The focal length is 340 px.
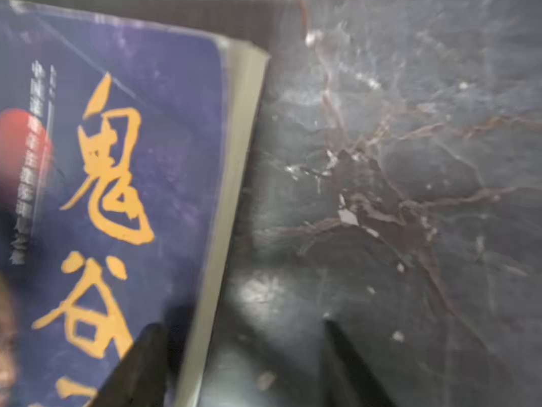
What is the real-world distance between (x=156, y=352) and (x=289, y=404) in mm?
48

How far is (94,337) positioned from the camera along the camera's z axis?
108 millimetres

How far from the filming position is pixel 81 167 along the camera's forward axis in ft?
0.338

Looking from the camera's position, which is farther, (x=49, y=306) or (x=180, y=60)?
(x=49, y=306)

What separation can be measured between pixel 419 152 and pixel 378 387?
0.052 metres

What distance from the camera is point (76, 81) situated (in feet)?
0.327

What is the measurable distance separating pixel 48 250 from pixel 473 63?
0.446 ft

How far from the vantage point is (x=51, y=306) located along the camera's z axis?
0.113 metres

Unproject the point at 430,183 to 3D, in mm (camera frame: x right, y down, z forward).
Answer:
(40, -5, 90)

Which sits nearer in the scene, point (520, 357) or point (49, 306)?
point (520, 357)

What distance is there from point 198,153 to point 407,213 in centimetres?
5.7

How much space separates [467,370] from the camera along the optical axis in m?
0.095

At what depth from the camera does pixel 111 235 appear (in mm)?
102

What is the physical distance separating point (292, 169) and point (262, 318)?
0.044 metres

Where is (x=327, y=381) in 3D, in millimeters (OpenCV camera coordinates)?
(12, 36, 81)

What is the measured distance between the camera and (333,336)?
97 mm

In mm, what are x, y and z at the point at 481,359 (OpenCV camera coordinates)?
(51, 35, 94)

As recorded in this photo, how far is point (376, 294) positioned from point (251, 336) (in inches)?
1.59

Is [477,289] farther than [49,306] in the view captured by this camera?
No

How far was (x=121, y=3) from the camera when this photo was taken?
11.0 cm

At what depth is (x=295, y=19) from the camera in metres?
0.093
